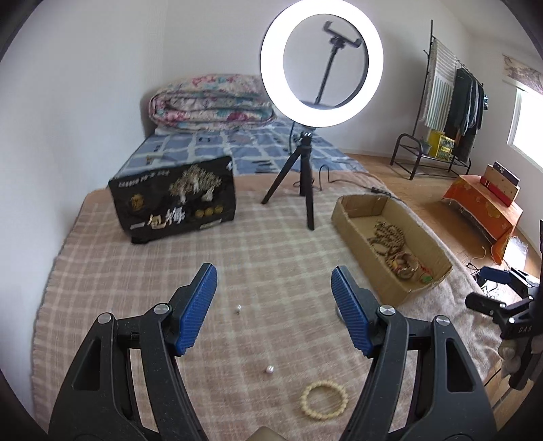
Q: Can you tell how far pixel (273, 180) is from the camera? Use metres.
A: 0.604 metres
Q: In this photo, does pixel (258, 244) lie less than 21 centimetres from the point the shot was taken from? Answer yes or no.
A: no
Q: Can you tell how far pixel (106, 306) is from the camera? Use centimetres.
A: 23.3 centimetres
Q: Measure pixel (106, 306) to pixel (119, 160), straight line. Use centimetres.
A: 66.1 centimetres
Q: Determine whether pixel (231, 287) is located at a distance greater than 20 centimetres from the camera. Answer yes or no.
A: yes
